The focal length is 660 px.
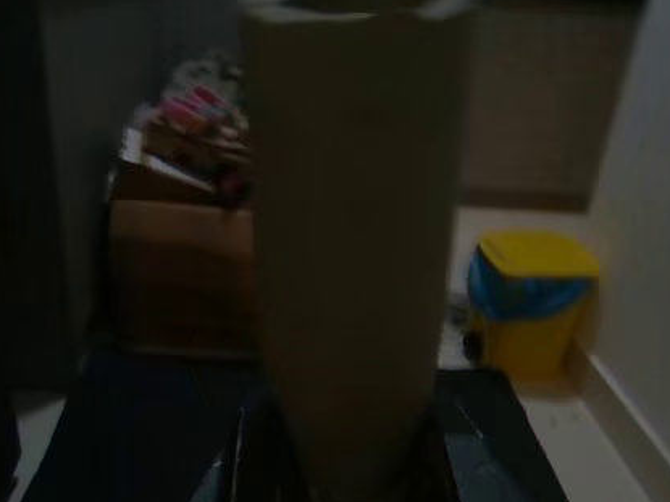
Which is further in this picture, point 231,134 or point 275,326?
point 231,134

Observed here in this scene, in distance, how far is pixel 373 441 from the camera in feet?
0.27

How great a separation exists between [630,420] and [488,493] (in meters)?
1.19

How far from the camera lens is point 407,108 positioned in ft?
0.21

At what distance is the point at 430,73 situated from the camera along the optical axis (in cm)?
6.3

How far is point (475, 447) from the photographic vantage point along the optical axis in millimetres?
81

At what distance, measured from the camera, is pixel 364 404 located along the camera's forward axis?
0.08m

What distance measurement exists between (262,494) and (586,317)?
51.71 inches

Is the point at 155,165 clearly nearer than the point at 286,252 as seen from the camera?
No

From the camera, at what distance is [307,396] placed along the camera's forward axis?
78 mm

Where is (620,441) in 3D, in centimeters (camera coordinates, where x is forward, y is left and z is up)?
(115.1, -49.0, -32.8)

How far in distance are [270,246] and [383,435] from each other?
0.097 ft

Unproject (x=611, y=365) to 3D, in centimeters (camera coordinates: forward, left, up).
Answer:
(121.9, -49.9, -20.9)

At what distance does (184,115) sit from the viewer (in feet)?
4.33

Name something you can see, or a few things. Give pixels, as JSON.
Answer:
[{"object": "yellow bin", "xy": [531, 296]}]

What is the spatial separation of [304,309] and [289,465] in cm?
2.3

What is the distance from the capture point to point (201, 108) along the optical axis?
1.36m
